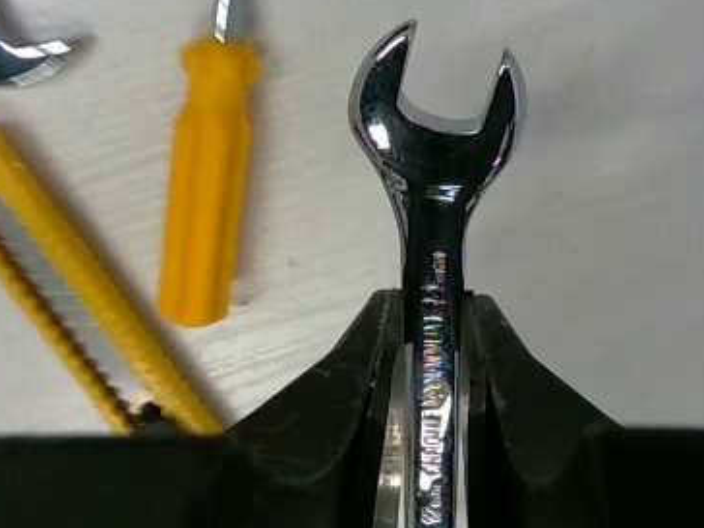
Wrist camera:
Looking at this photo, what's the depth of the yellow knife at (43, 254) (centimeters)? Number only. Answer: 20
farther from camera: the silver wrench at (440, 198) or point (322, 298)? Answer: point (322, 298)
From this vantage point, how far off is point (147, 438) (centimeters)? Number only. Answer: 4
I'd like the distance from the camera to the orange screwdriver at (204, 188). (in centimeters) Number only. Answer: 18
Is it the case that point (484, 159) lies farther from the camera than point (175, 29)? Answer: No
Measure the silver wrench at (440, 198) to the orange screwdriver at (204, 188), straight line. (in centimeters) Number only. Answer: 7
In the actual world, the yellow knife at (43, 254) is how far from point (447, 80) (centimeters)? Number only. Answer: 11
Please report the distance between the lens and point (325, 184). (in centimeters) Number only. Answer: 19
